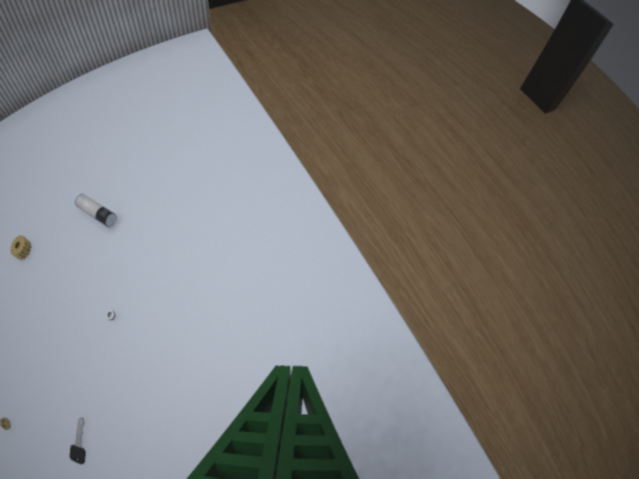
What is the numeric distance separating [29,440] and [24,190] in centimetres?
34.3

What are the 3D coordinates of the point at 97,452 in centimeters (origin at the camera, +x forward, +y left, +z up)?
(22.8, 21.9, -21.0)

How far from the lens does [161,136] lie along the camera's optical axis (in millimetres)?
406

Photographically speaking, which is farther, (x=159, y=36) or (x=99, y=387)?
(x=159, y=36)

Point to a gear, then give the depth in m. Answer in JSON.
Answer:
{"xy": [20, 247], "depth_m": 0.296}

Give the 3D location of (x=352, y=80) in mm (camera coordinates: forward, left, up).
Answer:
(1626, -178, 849)

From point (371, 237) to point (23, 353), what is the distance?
1.09 meters

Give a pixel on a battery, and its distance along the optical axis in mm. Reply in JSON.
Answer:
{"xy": [96, 210], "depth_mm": 327}

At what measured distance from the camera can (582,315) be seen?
1.13 metres

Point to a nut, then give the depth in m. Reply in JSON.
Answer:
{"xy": [108, 315], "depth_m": 0.291}

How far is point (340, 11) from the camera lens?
2041 millimetres

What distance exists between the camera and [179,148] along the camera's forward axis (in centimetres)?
39.8

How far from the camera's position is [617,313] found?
1.14m

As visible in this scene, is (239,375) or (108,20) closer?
(239,375)

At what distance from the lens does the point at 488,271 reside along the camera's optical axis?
1183 mm

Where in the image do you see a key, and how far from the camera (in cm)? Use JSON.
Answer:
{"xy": [77, 446], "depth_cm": 22.3}

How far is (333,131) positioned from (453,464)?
137.2 centimetres

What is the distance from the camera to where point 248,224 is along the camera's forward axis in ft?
1.17

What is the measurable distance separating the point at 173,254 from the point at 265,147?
17.7 cm

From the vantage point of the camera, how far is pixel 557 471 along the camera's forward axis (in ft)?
2.70

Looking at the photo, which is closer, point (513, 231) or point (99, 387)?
point (99, 387)
